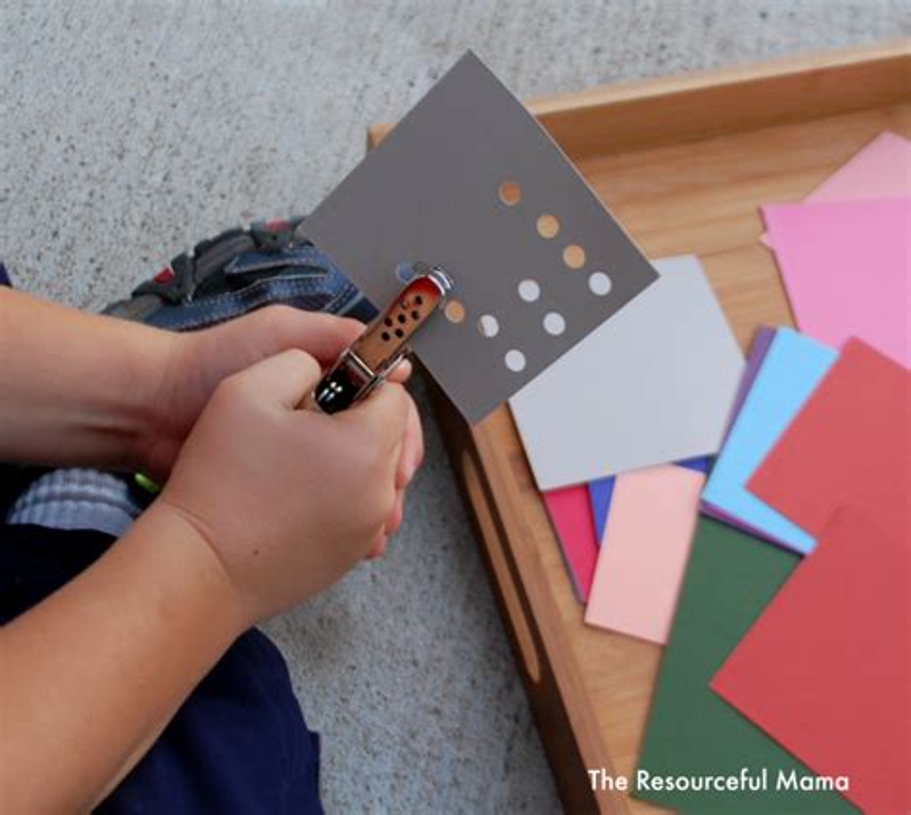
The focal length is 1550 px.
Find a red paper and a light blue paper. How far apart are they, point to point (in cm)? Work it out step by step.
Red paper: pixel (575, 533), depth ≈ 44.9 cm
Light blue paper: pixel (762, 435), depth ≈ 45.6 cm
Difference in the image plane ≈ 6.2 cm
Depth difference = 45.6 − 44.9 = 0.7 cm
Total distance = √(difference in the image plane² + depth difference²) = √(6.2² + 0.7²) = 6.2 cm
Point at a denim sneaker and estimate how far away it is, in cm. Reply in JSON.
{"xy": [243, 281], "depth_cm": 48.4}
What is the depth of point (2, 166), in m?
0.549
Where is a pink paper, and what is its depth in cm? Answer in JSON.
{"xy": [644, 550], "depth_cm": 44.7}
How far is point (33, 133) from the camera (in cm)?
55.4
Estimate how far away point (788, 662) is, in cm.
43.1
